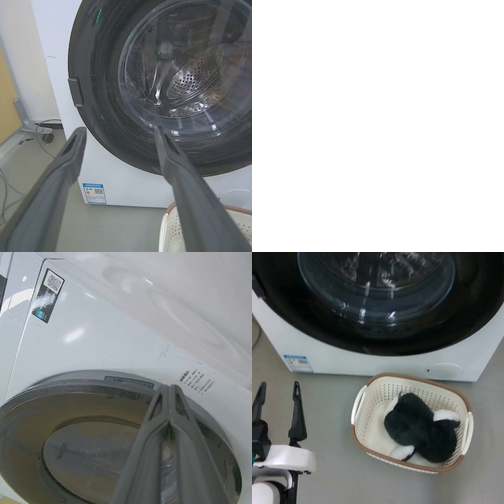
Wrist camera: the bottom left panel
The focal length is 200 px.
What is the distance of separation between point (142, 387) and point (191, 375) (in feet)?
0.242

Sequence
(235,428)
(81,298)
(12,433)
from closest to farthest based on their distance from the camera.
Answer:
(81,298)
(235,428)
(12,433)

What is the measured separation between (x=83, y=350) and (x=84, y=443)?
0.714 feet

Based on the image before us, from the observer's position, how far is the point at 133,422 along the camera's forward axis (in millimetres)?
319

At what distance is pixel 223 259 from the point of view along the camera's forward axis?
59.3 centimetres

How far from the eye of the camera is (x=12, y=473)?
445 mm

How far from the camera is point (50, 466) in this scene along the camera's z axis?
1.545 ft

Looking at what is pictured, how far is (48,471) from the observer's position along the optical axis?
18.81 inches

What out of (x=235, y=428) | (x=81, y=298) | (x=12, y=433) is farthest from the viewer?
(x=12, y=433)

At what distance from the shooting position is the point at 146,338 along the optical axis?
26.3 centimetres

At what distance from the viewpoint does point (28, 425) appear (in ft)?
1.214

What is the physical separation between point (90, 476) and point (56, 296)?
0.401 meters

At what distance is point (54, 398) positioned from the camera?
1.000ft

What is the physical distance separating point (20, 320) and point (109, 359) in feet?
0.439

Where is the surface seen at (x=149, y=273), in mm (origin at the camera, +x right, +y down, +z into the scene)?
(81, -364, 673)

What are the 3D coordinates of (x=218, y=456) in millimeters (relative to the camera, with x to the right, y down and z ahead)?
(140, 122, 275)

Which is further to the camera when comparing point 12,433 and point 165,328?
point 12,433

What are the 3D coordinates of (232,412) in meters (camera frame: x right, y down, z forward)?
(0.172, 0.056, 0.289)

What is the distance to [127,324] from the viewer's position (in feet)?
0.854

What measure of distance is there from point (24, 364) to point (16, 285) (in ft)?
0.385

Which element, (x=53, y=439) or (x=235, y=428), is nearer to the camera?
(x=235, y=428)

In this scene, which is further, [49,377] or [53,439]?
[53,439]

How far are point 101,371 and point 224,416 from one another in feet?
0.695
